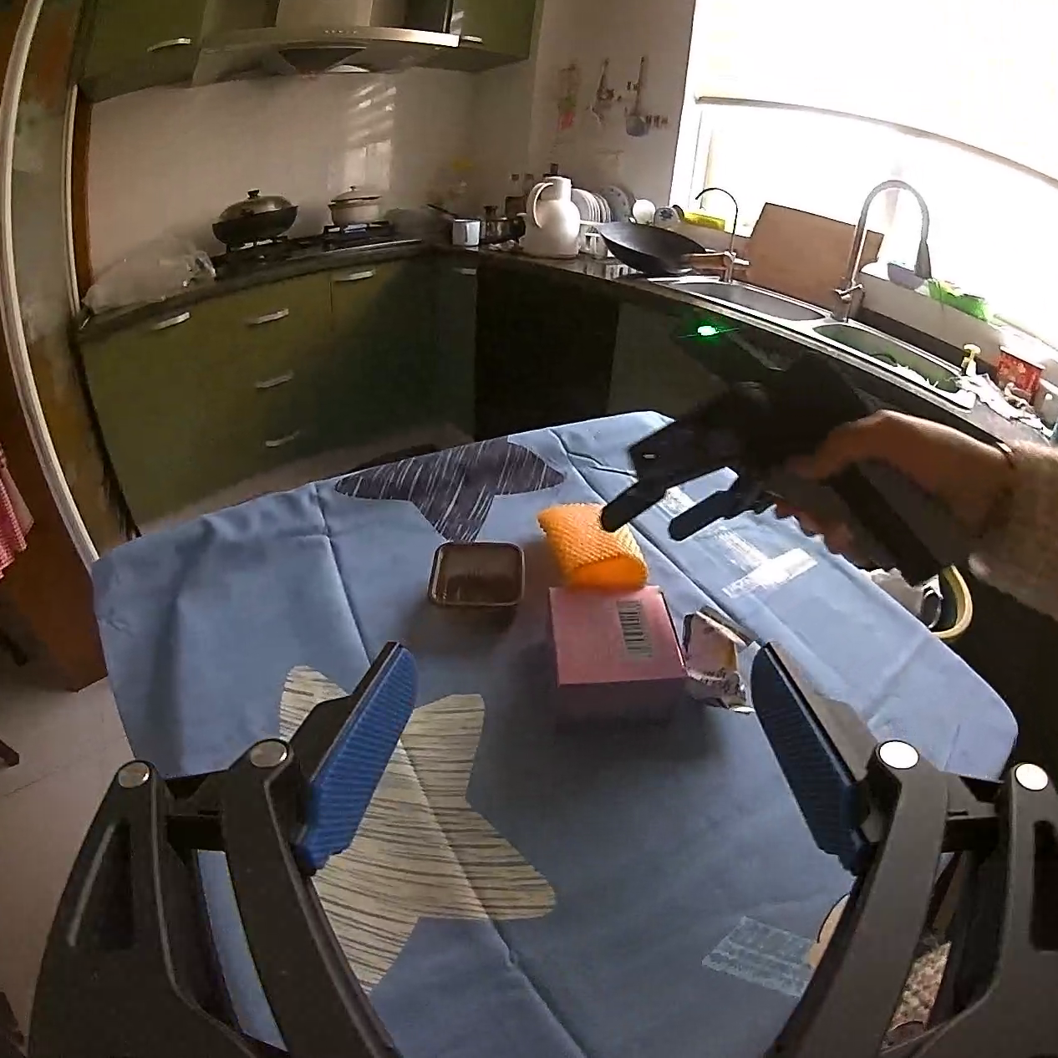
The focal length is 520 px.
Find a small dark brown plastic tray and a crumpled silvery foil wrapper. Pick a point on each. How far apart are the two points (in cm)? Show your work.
Small dark brown plastic tray: pixel (476, 576), depth: about 41.1 cm
Crumpled silvery foil wrapper: pixel (713, 658), depth: about 32.3 cm
Difference in the image plane: about 17.8 cm
Depth difference = 41.1 - 32.3 = 8.8 cm
Distance = sqrt(difference in the image plane^2 + depth difference^2) = sqrt(17.8^2 + 8.8^2) = 19.9 cm
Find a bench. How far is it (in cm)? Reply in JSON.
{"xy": [671, 808], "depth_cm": 26.8}
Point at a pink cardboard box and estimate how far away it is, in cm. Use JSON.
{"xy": [617, 653], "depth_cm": 29.6}
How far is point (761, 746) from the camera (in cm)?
30.6
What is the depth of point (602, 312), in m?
1.212
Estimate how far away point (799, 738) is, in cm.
9.1
